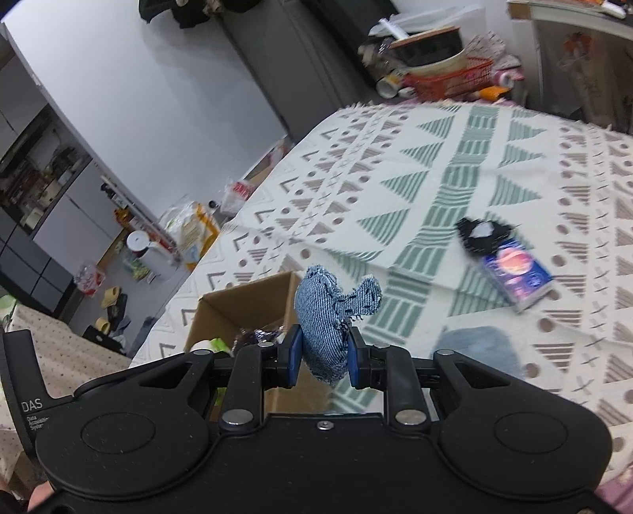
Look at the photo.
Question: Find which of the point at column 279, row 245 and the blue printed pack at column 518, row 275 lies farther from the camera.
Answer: The point at column 279, row 245.

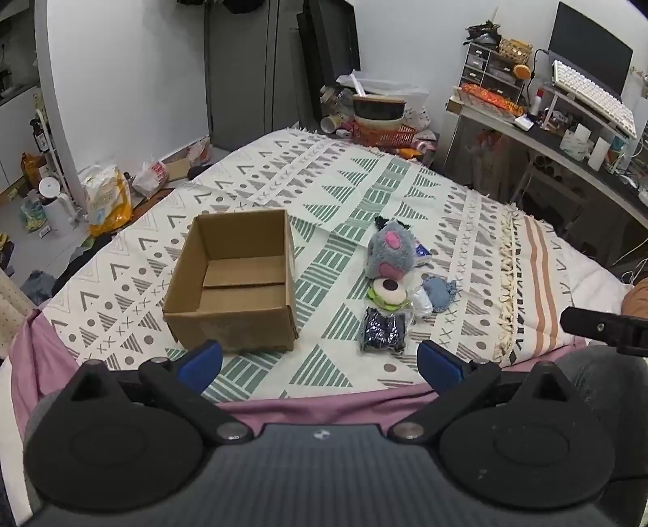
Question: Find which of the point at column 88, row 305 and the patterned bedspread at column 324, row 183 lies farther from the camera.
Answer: The patterned bedspread at column 324, row 183.

